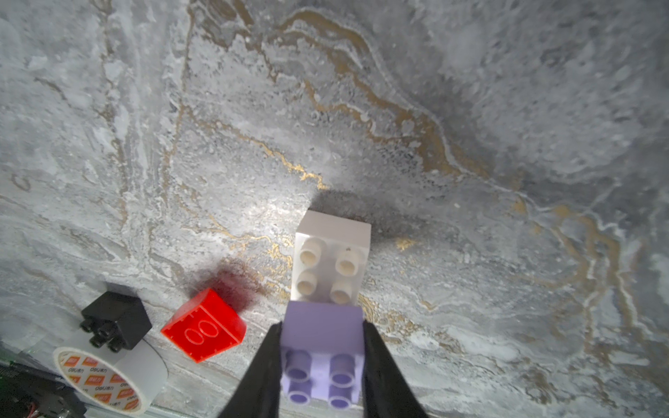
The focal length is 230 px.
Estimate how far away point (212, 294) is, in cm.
13.7
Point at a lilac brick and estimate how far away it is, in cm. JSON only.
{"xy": [322, 336], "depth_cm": 8.5}
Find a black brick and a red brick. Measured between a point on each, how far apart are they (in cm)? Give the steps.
Black brick: pixel (116, 320), depth: about 16.2 cm
Red brick: pixel (205, 327), depth: about 13.9 cm
Offset across the image: about 7.4 cm
Depth offset = 16.2 - 13.9 = 2.3 cm
Distance = sqrt(offset across the image^2 + depth offset^2) = sqrt(7.4^2 + 2.3^2) = 7.7 cm
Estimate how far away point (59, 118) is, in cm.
12.3
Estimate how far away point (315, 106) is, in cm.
9.5
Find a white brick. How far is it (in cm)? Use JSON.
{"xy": [331, 260], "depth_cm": 10.0}
